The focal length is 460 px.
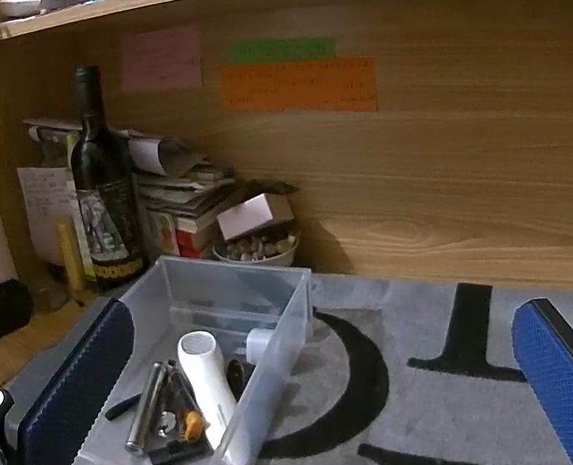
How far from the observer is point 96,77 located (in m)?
0.46

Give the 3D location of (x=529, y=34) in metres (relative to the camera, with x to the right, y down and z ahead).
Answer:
(0.263, -0.210, 0.408)

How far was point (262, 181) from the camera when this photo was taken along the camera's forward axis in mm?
615

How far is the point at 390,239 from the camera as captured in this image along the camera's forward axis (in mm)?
573

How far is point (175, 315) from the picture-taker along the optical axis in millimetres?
490

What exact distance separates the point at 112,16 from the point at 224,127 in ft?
0.82

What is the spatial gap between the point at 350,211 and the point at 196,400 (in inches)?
12.66

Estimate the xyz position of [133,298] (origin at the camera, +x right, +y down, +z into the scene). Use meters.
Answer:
(-0.147, 0.066, 0.421)

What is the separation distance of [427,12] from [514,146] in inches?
7.16

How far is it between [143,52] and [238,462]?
22.22 inches

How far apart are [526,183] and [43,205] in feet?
2.08

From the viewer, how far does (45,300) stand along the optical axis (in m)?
0.57

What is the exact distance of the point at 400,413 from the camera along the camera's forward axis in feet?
1.14

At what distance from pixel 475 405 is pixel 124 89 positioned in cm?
62.9

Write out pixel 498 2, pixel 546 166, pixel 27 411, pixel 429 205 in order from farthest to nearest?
pixel 429 205, pixel 546 166, pixel 498 2, pixel 27 411

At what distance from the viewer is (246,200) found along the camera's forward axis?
55.7cm

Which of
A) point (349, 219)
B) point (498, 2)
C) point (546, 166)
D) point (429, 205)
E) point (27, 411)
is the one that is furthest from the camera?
point (349, 219)

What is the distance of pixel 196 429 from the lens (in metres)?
0.32

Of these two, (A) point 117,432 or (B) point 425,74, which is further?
(B) point 425,74

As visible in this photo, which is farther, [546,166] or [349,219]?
[349,219]

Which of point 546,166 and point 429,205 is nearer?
point 546,166

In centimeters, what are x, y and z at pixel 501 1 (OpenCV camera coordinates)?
(23.1, -24.5, 40.5)

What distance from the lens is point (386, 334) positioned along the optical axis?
17.64 inches
